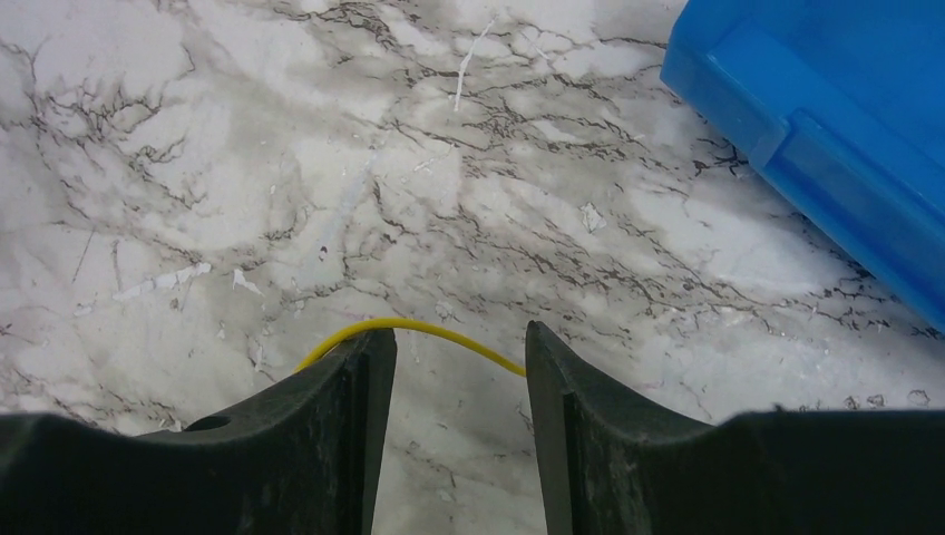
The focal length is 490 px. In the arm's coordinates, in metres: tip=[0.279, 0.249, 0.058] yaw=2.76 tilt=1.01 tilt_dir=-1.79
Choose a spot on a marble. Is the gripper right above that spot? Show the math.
Marble: pixel (264, 190)
Where the gripper would land: (489, 330)
Offset right in the image ~ -0.106 m
Offset up in the image ~ 0.065 m
Image right, in the arm's axes = (cos(yaw), sin(yaw)) = (cos(2.76), sin(2.76)) = (-0.928, 0.372)
Image up, in the arm's axes = (-sin(yaw), cos(yaw)) = (-0.372, -0.928)
Move = offset right * image right + offset up * image up = -0.106 * (-0.928, 0.372) + 0.065 * (-0.372, -0.928) = (0.074, -0.100) m
New position = tip + move = (0.279, 0.249) + (0.074, -0.100) = (0.353, 0.149) m
Distance to move = sqrt(0.074**2 + (-0.100)**2) = 0.124 m
Lined up (within 0.02 m)? 0.124 >= 0.02, so no
